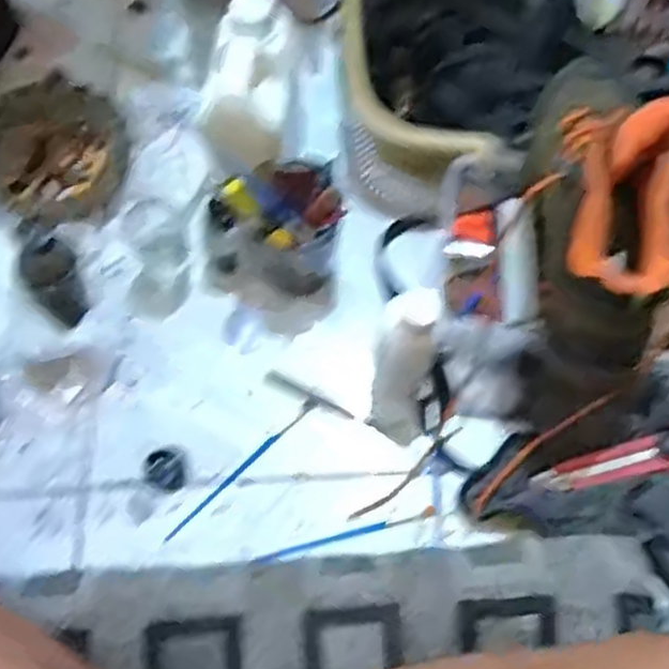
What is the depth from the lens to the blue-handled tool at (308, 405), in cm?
70.1
